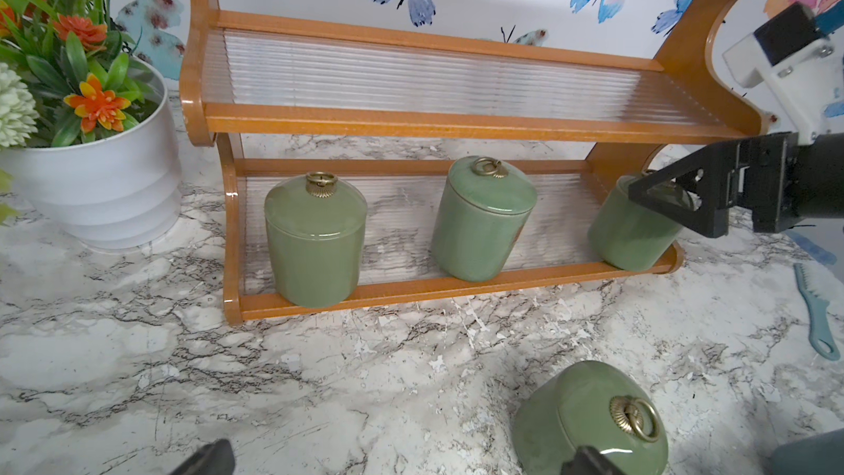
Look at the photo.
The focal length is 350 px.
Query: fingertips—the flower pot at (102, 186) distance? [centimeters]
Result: 28.3 centimetres
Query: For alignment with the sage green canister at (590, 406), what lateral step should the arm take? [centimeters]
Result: Right: 12.6 centimetres
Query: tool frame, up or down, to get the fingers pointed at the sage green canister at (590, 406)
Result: Down
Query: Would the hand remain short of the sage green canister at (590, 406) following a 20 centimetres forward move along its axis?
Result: No
